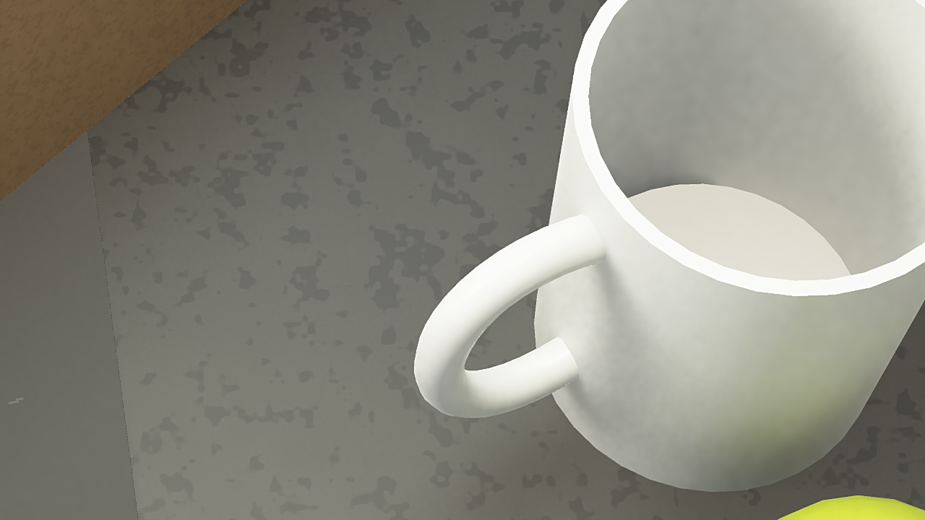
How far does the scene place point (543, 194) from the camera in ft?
1.517

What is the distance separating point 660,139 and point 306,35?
0.098m

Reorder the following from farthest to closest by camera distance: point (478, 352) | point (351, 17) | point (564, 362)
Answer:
point (351, 17), point (478, 352), point (564, 362)

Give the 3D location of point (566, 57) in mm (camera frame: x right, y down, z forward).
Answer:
(26, -50, 481)

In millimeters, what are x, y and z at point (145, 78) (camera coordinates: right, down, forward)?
(-77, -44, 470)

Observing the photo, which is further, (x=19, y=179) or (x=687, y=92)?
(x=19, y=179)

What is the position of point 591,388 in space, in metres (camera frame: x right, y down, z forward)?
(0.027, 0.027, 0.412)

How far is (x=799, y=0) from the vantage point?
15.42 inches

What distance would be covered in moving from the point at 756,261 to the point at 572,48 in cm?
7.3

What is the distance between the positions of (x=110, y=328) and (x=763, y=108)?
0.508 feet

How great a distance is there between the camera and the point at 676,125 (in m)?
0.434

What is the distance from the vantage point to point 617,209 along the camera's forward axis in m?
0.349

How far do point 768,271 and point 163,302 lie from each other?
14.0 cm

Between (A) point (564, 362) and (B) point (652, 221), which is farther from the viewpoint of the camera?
(B) point (652, 221)

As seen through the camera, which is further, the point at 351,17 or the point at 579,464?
the point at 351,17

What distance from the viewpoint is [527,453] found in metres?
0.432

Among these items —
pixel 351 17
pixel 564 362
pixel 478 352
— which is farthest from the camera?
pixel 351 17

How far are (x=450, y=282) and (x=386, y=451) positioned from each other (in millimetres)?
44

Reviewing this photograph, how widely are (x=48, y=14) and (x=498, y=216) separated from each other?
0.114 meters

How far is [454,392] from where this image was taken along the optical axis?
1.262ft

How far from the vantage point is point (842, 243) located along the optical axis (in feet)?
1.473

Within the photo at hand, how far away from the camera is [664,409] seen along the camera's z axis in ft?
1.302

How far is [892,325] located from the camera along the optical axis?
37.1cm
